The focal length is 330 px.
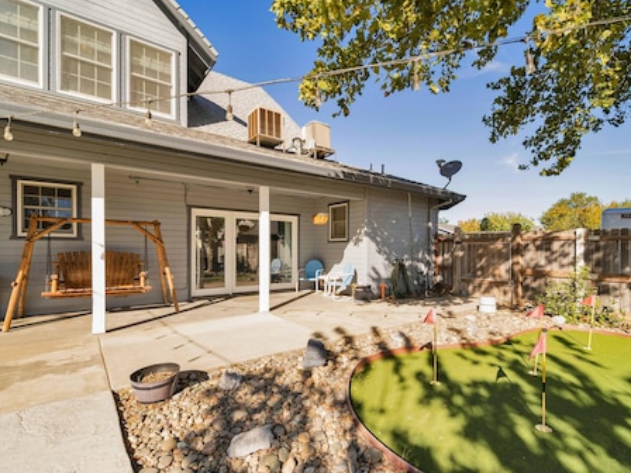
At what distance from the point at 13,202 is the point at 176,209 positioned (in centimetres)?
254

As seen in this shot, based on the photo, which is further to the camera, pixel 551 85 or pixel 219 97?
pixel 219 97

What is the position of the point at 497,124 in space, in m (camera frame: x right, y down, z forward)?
(4.03, -2.42, 6.87)

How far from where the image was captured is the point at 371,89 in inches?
210

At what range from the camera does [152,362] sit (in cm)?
380

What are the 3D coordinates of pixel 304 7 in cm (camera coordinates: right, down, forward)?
(-7, -268, 410)

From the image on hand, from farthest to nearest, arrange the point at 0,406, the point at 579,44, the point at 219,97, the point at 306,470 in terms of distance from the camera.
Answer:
the point at 219,97 → the point at 579,44 → the point at 0,406 → the point at 306,470

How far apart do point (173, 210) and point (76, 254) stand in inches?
75.2

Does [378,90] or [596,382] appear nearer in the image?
[596,382]

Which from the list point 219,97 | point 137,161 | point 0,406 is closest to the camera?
point 0,406

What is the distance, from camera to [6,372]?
3684 millimetres

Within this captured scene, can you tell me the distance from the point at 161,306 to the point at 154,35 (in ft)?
18.4

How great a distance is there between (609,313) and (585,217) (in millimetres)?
38217

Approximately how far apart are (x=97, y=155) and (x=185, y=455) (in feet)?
14.9

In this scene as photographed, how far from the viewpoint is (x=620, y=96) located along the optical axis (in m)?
6.26

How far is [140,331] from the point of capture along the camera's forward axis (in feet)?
16.9

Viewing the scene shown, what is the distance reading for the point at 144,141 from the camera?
5.17m

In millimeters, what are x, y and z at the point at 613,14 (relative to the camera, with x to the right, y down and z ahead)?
(4558, -3360, 4675)

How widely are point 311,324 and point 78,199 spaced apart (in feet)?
16.9

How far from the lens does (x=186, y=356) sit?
3948 millimetres

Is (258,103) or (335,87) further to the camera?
(258,103)

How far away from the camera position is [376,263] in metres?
8.14

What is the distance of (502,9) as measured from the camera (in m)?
3.39
